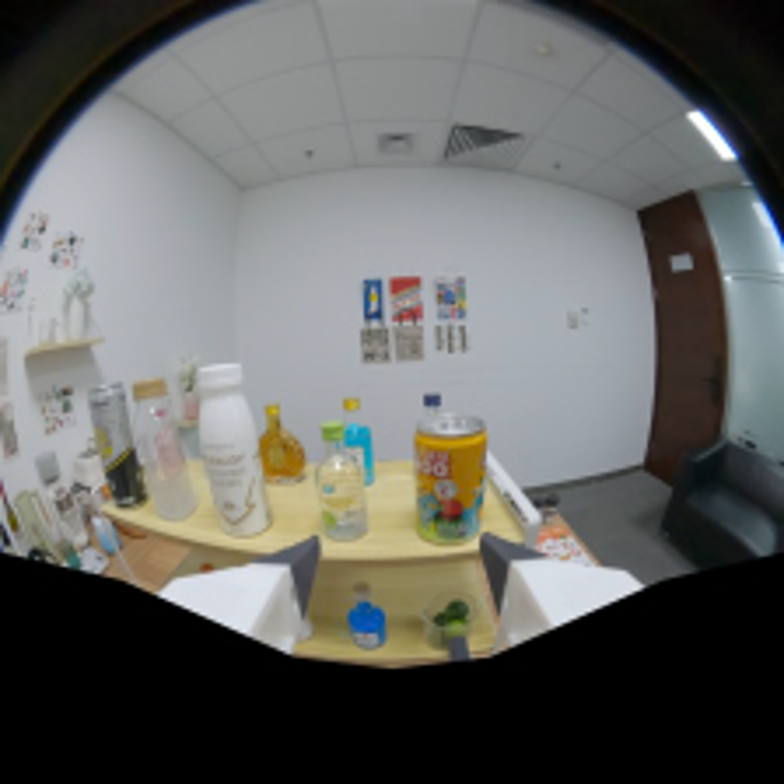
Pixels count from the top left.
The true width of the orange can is 4.8 centimeters.
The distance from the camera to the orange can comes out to 20.4 centimeters.
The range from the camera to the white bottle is 21.3 centimeters.
